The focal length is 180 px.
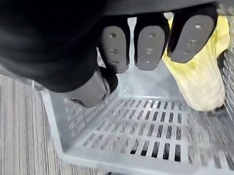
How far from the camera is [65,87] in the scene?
0.269 feet

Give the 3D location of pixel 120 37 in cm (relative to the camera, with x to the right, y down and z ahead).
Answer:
(0.2, -2.4, 8.6)

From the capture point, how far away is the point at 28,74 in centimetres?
7.6

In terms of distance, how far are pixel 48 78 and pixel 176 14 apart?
0.068 metres

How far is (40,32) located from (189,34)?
74mm

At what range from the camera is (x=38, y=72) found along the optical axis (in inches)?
2.78

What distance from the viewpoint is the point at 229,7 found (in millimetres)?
73

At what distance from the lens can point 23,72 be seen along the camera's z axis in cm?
7.4

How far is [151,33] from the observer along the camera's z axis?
92 mm

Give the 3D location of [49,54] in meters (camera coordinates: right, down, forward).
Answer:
(-0.023, -0.011, 0.061)

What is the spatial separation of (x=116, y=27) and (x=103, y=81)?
0.127 ft

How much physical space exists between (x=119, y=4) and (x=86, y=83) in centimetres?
3.9

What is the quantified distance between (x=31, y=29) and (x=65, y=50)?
0.043 ft

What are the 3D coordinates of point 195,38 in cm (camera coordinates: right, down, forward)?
(4.2, -2.6, 9.5)

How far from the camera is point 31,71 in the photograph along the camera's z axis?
0.072m

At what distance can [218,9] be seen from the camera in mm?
77

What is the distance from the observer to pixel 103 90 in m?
0.111
